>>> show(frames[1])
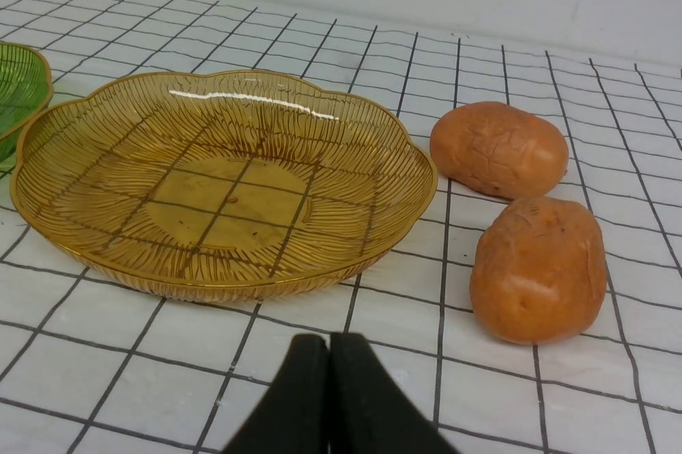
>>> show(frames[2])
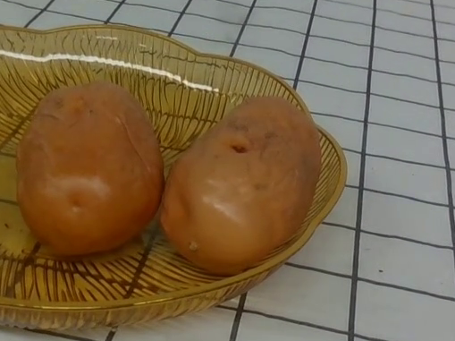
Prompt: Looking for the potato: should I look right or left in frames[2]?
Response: Left

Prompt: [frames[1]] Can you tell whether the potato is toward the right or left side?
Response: Right

